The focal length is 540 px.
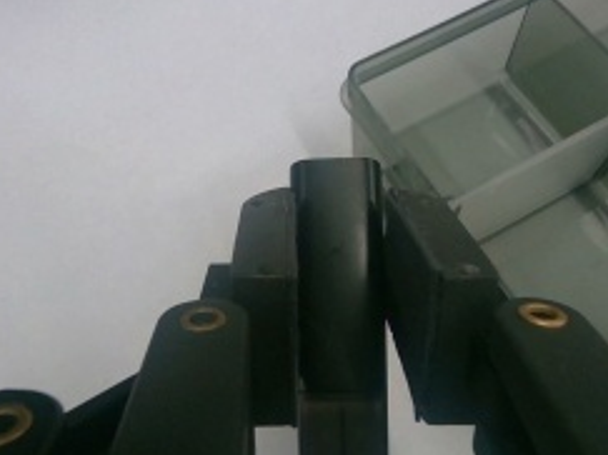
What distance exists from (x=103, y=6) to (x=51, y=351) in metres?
0.142

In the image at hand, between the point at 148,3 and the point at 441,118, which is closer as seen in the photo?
the point at 441,118

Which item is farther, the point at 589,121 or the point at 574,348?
the point at 589,121

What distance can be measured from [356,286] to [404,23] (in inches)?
5.57

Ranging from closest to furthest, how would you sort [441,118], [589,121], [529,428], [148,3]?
[529,428] < [589,121] < [441,118] < [148,3]

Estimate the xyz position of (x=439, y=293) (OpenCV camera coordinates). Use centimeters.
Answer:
(1.9, 0.9, 7.6)

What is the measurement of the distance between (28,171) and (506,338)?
179 millimetres

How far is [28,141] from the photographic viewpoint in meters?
0.199

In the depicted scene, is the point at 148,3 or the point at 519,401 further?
the point at 148,3

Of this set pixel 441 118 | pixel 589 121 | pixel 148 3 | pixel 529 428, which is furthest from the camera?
pixel 148 3

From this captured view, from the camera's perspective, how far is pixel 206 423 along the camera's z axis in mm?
56

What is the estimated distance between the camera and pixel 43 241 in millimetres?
181

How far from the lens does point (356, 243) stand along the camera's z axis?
3.93 inches

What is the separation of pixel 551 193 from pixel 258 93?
0.105 metres

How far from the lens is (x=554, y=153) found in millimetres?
134

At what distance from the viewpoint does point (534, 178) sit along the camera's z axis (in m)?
0.143

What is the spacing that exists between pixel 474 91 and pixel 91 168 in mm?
136

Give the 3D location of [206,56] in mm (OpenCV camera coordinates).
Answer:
(-37, -65, 209)

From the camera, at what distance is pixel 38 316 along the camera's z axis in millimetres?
169

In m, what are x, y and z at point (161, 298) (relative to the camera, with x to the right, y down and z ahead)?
(-0.045, 0.022, 0.169)

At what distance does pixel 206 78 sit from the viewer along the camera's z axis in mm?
204

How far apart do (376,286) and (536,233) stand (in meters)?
0.092

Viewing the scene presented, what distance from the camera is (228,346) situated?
0.069m
